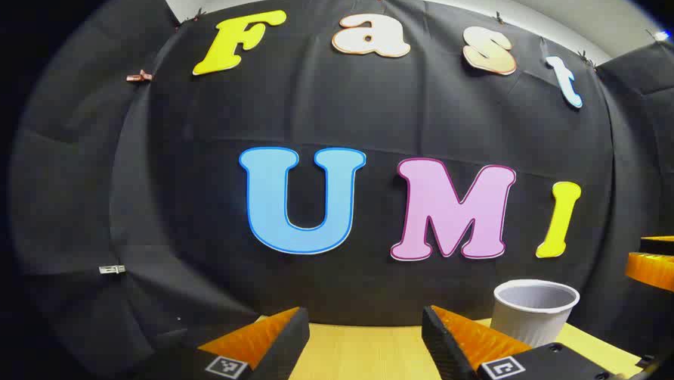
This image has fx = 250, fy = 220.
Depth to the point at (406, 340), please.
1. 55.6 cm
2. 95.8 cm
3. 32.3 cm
1. 55.6 cm
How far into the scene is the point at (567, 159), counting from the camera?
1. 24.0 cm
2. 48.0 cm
2. 48.0 cm
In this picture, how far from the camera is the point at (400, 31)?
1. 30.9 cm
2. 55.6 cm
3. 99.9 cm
2. 55.6 cm
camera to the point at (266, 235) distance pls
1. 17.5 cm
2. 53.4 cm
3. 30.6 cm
2. 53.4 cm
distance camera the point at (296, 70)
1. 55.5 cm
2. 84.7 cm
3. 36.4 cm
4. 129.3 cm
1. 55.5 cm
